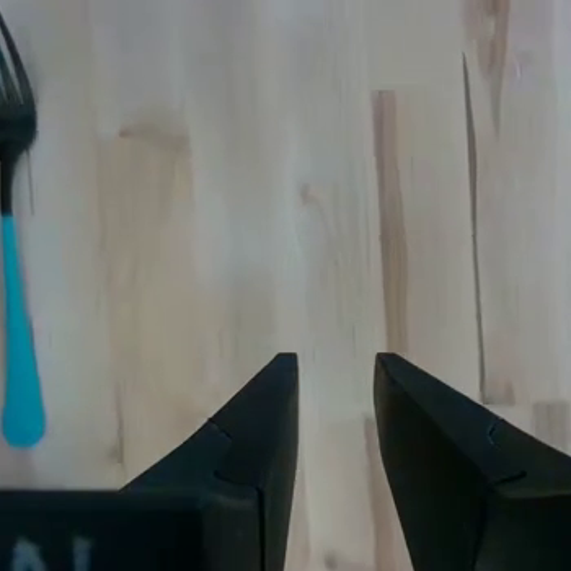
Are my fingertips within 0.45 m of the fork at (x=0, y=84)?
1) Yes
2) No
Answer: 1
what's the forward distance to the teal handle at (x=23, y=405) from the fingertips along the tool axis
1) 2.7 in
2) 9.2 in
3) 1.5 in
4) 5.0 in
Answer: 4
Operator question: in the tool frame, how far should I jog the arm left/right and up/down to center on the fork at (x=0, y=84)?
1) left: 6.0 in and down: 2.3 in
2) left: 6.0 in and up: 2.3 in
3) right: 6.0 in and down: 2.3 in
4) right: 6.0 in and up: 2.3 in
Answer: 2
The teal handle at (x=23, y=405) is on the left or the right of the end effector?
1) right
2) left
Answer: 2
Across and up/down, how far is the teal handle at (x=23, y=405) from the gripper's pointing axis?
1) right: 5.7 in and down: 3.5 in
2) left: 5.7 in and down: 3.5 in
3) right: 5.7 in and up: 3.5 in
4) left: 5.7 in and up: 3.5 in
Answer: 2
